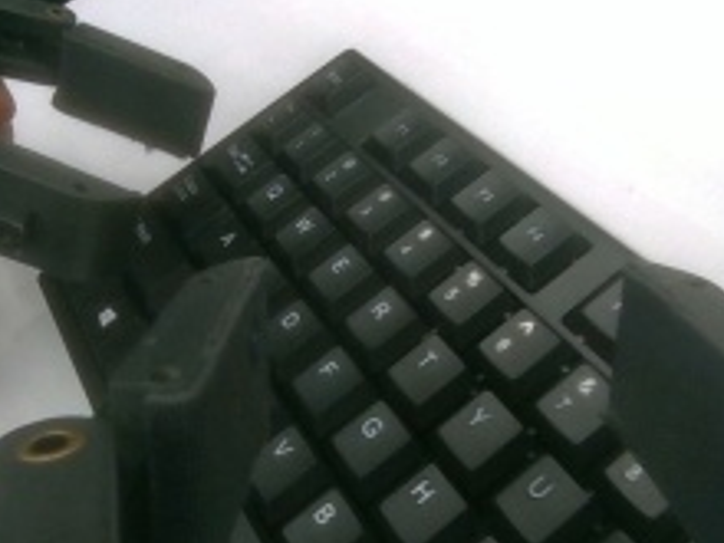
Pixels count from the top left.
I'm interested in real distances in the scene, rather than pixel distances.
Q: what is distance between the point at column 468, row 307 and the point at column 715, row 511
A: 9.0 cm
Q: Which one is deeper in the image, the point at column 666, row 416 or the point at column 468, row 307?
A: the point at column 468, row 307
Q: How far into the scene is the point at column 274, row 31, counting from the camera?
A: 29.3 cm
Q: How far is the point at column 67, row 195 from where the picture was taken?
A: 13.7 cm
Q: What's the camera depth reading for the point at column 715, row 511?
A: 7.7 cm
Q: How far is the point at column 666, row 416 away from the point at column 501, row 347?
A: 6.9 cm
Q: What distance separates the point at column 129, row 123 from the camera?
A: 20.0 cm
